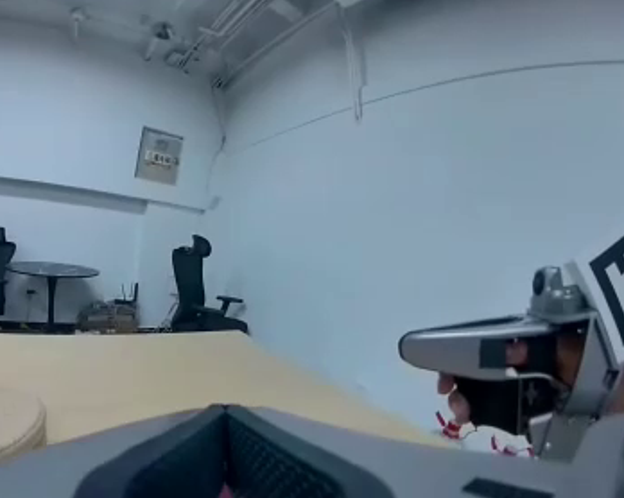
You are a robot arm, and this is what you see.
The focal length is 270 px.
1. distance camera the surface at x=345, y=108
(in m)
About 1.84 meters.
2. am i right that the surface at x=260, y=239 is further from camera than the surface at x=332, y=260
Yep.
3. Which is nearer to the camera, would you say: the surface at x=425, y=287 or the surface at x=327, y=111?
The surface at x=425, y=287.
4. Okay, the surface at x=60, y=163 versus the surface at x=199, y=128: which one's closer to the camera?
The surface at x=60, y=163.
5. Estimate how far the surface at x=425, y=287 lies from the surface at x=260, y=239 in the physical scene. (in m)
About 1.34 meters.
